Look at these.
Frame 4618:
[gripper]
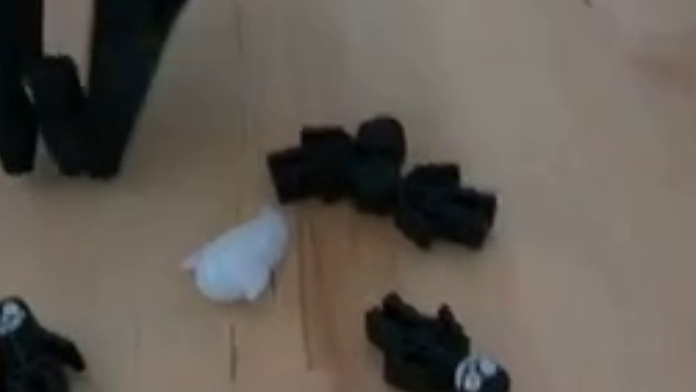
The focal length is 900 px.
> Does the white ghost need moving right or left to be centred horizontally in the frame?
Right
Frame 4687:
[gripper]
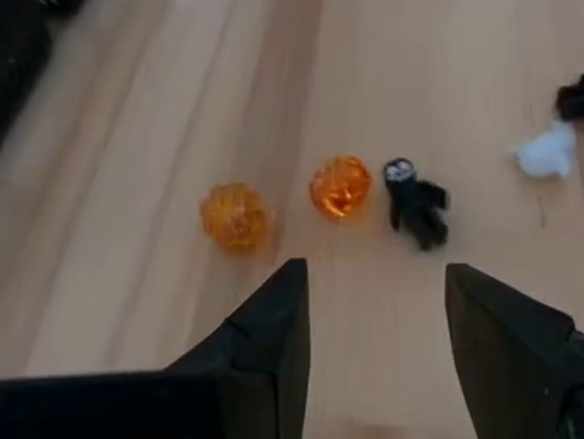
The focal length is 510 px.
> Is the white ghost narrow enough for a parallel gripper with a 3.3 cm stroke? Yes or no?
Yes
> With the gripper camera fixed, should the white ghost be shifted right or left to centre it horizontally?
Left
